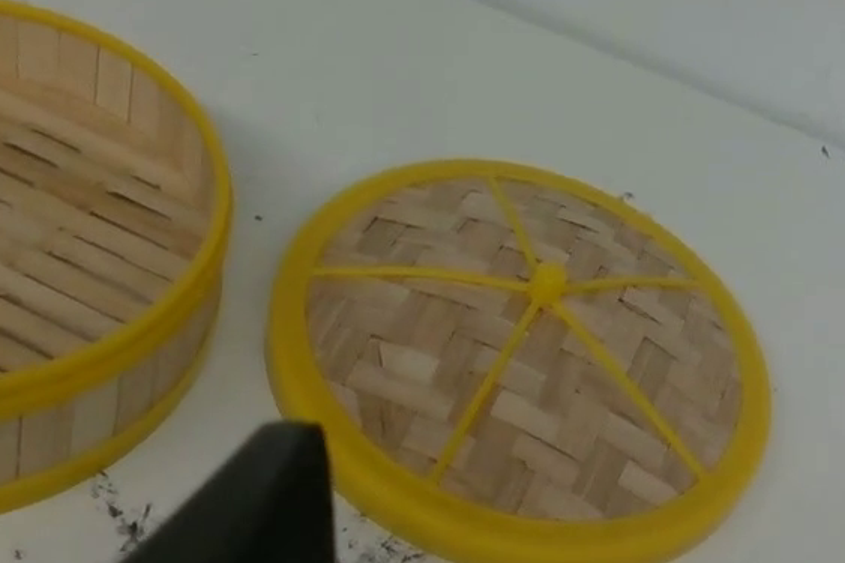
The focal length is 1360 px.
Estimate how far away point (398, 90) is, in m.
0.721
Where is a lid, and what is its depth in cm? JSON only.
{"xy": [520, 359], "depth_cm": 55.2}
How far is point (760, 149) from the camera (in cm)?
76.9
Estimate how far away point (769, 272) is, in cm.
68.7
